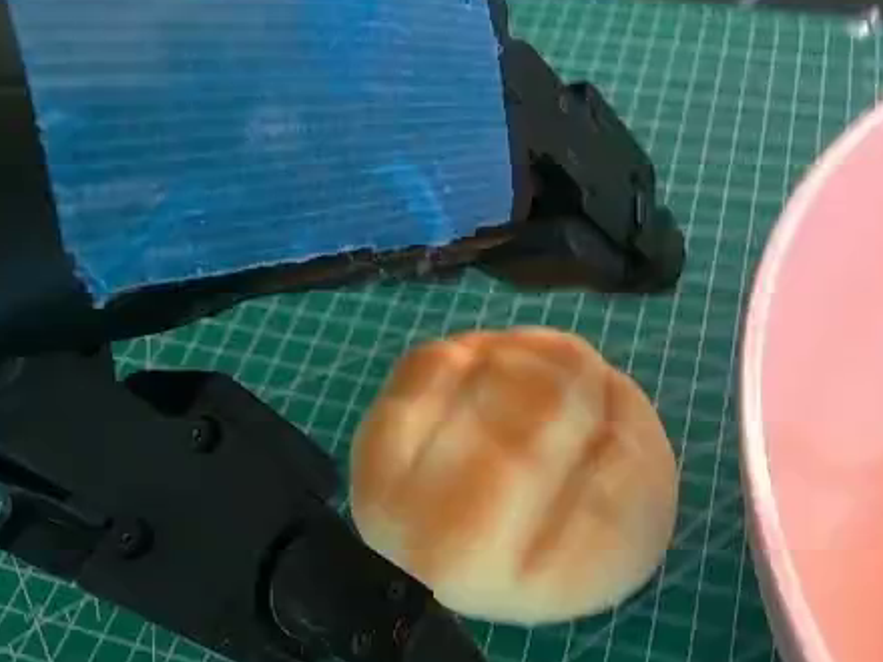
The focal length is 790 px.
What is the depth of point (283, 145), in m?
0.063
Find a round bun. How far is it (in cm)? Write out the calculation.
Position in the image: (510, 472)
Opposite edges: (514, 327), (514, 622)
Apparent size = 622 - 327 = 295 px
Actual size ≈ 6.8 cm
Depth = focal length × actual size / apparent size = 790 × 6.8 / 295 = 18.2 cm
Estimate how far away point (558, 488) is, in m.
0.167
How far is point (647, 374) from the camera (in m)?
0.233
